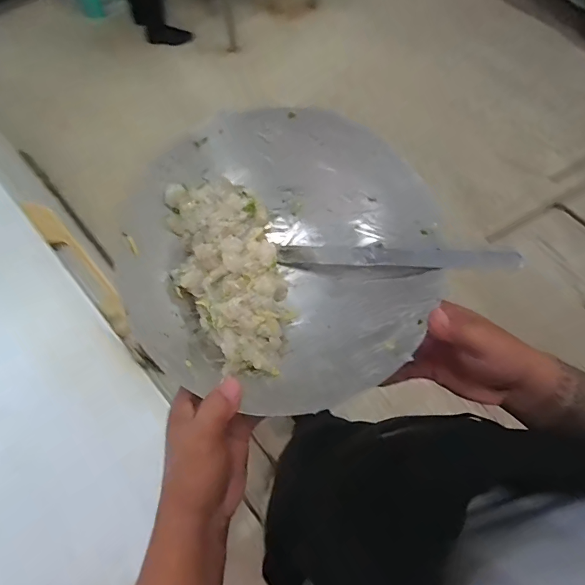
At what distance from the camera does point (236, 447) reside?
368 mm

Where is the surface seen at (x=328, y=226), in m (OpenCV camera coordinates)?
(0.040, -0.075, 0.426)

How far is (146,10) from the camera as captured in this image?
1791mm

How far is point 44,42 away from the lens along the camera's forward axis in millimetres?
1863

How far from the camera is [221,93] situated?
6.006ft

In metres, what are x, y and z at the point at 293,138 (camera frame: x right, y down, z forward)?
(0.000, -0.164, 0.393)

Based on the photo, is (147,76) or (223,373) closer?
(223,373)

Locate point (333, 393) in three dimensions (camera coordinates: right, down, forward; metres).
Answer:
(0.033, 0.081, 0.320)

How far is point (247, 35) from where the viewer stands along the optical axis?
6.306 feet

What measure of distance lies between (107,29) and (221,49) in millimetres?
596

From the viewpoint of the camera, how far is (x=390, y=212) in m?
0.387

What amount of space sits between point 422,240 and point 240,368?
0.675 feet

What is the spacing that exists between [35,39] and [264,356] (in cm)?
243.1

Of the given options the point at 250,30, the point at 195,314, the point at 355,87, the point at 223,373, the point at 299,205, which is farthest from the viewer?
the point at 250,30

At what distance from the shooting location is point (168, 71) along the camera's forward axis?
195.8 centimetres

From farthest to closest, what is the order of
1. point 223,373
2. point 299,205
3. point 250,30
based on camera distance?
point 250,30 > point 299,205 > point 223,373

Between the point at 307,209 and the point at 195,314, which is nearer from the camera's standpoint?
the point at 195,314

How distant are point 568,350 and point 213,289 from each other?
173.1 cm

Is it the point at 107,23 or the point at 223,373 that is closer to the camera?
the point at 223,373

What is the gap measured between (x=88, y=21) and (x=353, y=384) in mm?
2408

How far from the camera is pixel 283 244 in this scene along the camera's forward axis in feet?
1.399

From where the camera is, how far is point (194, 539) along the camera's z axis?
30.2 centimetres

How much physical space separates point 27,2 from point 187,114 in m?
0.982
